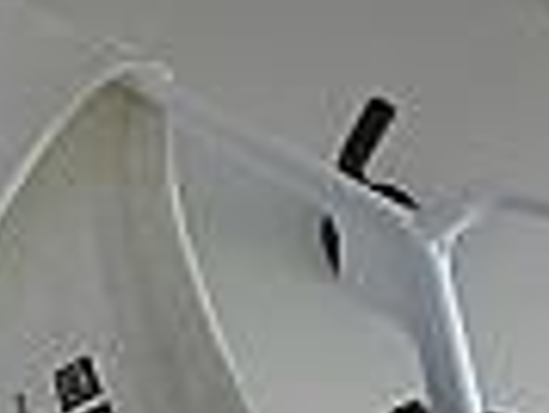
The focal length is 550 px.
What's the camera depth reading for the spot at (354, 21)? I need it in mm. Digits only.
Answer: 259
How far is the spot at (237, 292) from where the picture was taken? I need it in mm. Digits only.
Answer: 243
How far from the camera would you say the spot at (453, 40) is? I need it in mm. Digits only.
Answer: 242
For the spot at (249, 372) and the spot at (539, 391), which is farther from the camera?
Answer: spot at (249, 372)
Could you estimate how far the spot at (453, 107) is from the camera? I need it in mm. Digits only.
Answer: 233
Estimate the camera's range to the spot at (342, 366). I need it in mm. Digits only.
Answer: 221
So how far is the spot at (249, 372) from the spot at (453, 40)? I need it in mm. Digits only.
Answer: 171
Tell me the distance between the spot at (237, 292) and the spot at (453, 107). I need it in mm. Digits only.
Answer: 124
